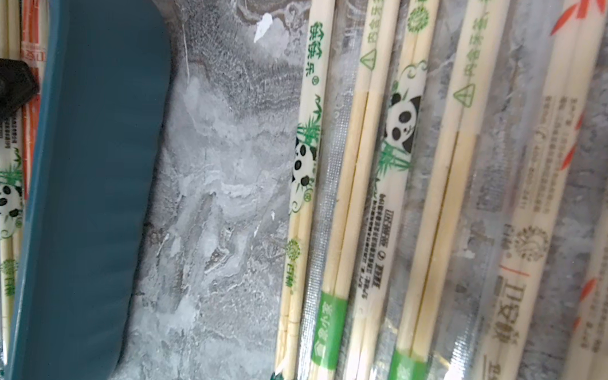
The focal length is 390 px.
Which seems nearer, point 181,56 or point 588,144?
point 588,144

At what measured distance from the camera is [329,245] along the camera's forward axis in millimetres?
156

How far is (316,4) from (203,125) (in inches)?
3.06

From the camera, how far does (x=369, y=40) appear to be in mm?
142

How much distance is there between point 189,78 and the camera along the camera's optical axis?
20.0 centimetres

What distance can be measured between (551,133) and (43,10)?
0.731ft

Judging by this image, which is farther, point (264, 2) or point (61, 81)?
point (264, 2)

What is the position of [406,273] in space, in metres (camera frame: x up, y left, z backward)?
(-0.028, -0.037, -0.137)

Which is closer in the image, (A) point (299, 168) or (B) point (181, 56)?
(A) point (299, 168)

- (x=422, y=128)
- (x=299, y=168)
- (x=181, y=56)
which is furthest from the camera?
(x=181, y=56)

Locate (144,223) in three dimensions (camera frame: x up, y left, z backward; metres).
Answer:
(-0.018, 0.090, -0.217)

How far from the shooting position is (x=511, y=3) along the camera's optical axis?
12.1cm

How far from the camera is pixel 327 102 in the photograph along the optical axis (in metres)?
0.158

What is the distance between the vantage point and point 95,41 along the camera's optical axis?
0.524ft

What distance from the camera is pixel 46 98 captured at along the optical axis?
0.473 ft

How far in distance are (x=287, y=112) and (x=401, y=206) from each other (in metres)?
0.064

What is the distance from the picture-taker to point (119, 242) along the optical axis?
0.197 meters

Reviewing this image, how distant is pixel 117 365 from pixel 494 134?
0.766ft

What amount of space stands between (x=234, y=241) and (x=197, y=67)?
84 mm

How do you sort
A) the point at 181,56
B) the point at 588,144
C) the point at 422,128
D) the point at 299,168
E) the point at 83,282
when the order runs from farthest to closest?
the point at 181,56, the point at 83,282, the point at 299,168, the point at 422,128, the point at 588,144

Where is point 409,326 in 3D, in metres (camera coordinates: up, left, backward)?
(-0.045, -0.037, -0.133)

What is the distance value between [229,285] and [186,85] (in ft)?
0.322

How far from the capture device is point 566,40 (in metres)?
0.111
